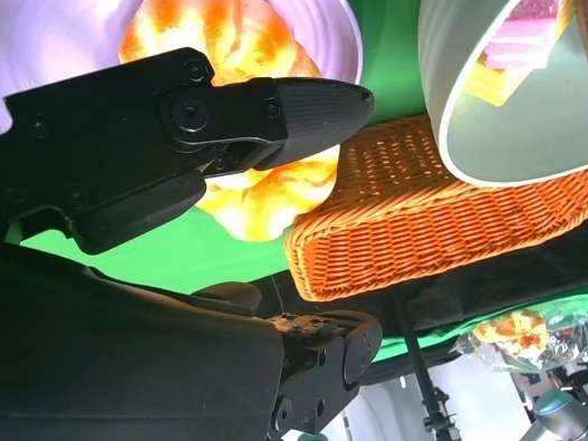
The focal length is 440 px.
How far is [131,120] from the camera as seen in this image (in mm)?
76

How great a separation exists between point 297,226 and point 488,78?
0.143 meters

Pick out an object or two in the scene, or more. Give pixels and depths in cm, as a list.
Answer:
- black stand pole (425, 401): 79.7 cm

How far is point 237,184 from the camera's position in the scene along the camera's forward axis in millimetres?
243

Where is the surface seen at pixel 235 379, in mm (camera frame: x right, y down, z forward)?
(-9, 25, 68)

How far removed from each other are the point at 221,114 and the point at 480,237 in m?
0.418

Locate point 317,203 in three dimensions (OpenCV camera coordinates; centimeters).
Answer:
(1.5, -1.1, 28.5)

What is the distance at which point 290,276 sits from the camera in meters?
0.912

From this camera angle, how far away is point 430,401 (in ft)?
2.594

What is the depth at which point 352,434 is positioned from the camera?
1861 mm

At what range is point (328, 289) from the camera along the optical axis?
0.435m

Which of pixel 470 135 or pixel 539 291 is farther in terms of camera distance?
pixel 539 291

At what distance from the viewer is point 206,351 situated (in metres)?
0.064

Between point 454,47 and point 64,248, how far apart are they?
325 millimetres

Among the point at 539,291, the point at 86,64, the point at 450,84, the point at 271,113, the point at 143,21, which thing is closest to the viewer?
the point at 271,113

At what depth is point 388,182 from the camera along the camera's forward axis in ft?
0.975

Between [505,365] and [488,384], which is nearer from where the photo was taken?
[505,365]

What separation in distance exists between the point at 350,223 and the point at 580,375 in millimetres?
1048
